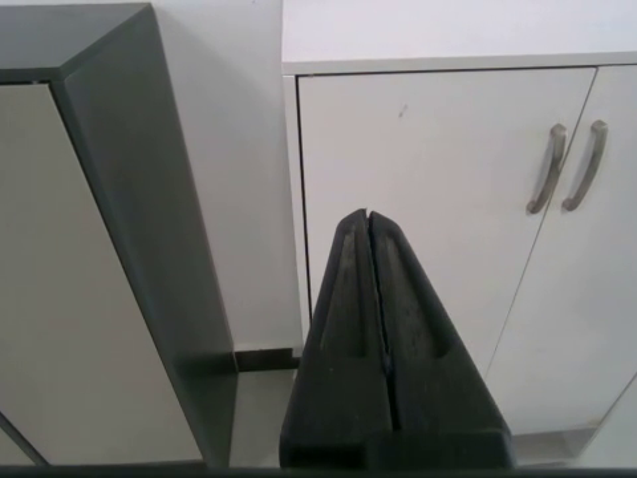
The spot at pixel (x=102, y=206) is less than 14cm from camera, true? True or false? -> False.
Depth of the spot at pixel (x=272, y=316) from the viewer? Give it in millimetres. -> Roughly 672mm.
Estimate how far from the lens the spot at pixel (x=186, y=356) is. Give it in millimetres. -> Roughly 468mm.
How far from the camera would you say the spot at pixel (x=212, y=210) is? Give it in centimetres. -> Roughly 54.6cm.
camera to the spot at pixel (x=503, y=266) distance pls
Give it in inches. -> Roughly 13.9in.
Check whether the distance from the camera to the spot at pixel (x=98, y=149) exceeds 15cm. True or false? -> True.
